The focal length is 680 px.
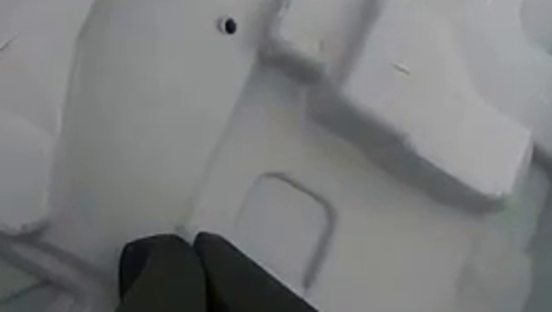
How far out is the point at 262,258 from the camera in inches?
4.70

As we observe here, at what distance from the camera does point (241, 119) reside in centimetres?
11.8

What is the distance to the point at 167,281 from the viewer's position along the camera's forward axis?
87mm

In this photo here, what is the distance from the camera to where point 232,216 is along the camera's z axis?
11.8cm

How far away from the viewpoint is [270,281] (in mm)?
90

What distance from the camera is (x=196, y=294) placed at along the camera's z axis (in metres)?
0.084
